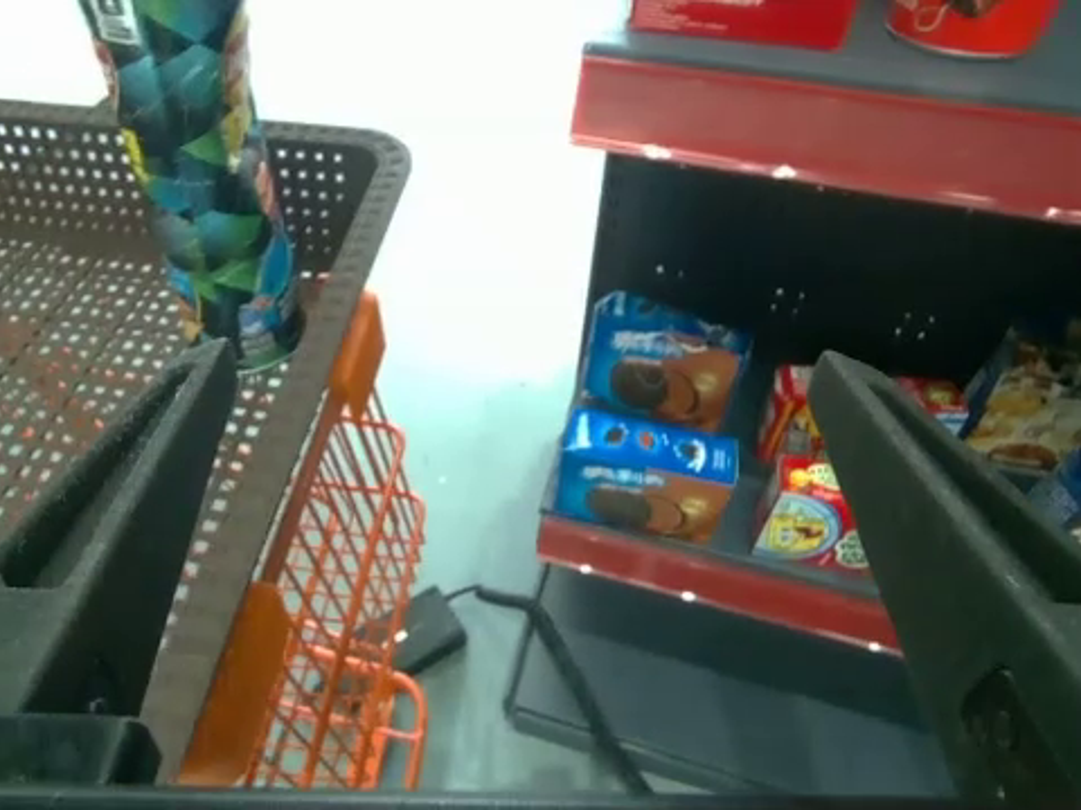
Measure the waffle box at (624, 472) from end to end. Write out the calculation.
Physical size ~ 13.8 cm
Edges: (561, 459), (731, 495)
Size in pixels = sqrt((731 - 561)**2 + (495 - 459)**2) = 174 px
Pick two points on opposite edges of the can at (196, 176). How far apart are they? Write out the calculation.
Physical size ~ 5.4 cm
Edges: (144, 192), (267, 155)
Size in pixels = sqrt((267 - 144)**2 + (192 - 155)**2) = 128 px
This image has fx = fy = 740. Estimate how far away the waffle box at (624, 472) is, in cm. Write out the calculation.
Distance from the camera = focal length * physical size / size in pixels = 740 * 13.8 / 174 = 58.7 cm
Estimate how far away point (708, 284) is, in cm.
72.0
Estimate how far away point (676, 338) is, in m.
0.68
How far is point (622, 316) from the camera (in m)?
0.71
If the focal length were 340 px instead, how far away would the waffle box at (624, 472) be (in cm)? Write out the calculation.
Distance from the camera = focal length * physical size / size in pixels = 340 * 13.8 / 174 = 27.0 cm
